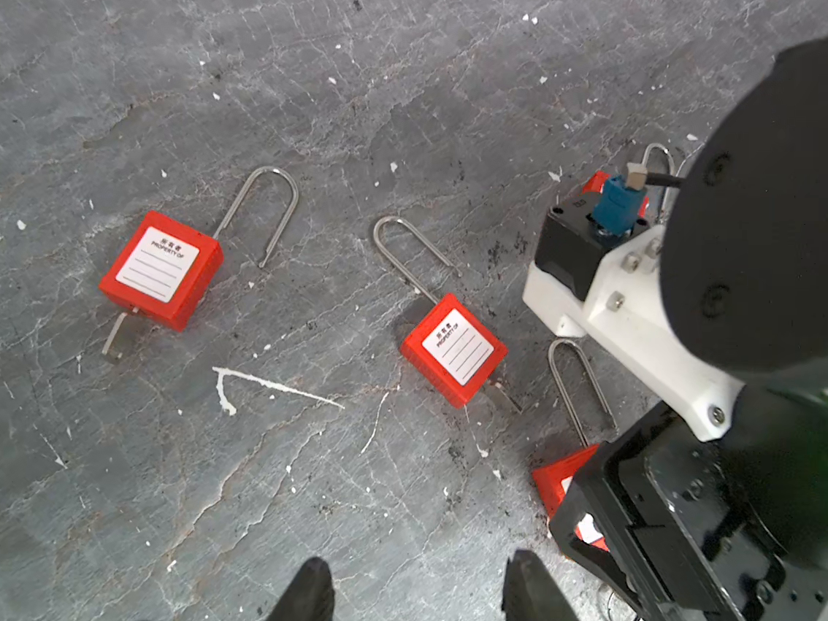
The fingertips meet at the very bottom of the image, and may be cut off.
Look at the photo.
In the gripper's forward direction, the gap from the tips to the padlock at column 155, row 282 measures 16.1 centimetres.
